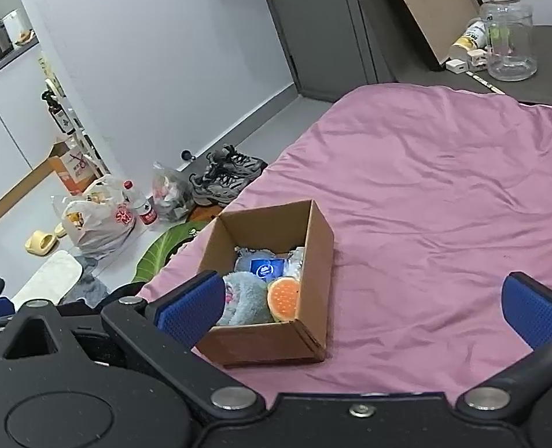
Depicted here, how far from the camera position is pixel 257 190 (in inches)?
31.14

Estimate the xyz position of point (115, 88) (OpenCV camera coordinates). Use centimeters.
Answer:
(-61.7, -47.9, 148.0)

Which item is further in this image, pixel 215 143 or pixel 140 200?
pixel 215 143

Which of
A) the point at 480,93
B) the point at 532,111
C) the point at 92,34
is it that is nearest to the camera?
the point at 532,111

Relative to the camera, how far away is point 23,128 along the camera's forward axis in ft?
7.512

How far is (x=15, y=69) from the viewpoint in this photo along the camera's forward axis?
2.126 meters

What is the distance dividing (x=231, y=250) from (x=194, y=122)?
1.211 metres

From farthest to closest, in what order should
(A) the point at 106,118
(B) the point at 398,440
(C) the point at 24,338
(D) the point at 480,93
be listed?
(A) the point at 106,118 → (D) the point at 480,93 → (C) the point at 24,338 → (B) the point at 398,440

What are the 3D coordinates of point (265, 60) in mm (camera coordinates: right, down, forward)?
(-62, -728, 1854)

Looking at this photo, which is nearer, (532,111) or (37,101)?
(532,111)

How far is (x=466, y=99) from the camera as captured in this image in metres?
0.741

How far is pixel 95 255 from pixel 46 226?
1.975 ft

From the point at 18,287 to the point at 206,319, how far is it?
2.027m

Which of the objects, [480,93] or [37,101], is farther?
[37,101]

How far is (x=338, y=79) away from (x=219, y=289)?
5.859ft

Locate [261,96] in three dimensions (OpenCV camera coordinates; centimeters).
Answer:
(-7.5, -57.5, 191.5)

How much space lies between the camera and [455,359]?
0.424 m

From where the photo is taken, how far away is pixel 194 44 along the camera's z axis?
1.612 m

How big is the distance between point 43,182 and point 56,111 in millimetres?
964

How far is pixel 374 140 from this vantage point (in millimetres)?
769

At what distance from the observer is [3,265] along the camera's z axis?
6.350ft

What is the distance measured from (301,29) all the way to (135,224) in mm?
1074

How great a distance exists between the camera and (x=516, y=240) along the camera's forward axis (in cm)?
49.6
